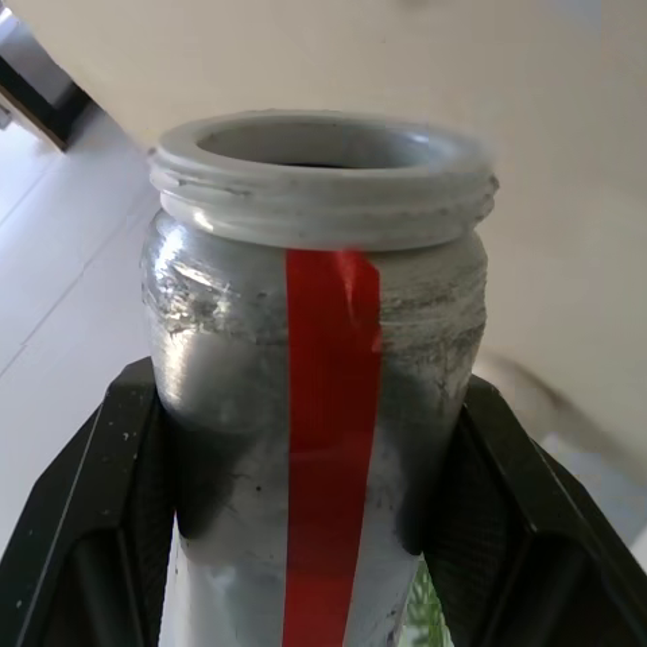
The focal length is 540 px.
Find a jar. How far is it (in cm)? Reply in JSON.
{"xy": [378, 198], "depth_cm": 5.5}
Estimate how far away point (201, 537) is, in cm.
7.8
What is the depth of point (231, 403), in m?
0.063
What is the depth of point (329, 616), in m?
0.078
